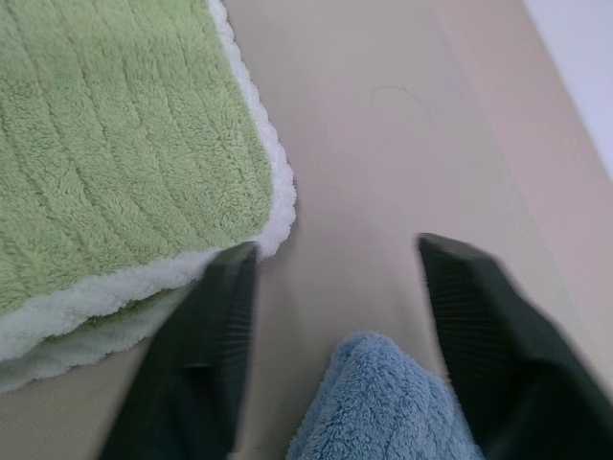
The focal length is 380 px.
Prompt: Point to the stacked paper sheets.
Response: I can't find the stacked paper sheets in this picture.

Prompt: Is a light blue towel in the frame?
Response: yes

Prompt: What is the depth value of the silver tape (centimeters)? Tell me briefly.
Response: No silver tape in view, so I can't say.

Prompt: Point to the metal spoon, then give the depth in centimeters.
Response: The camera can't see the metal spoon from here.

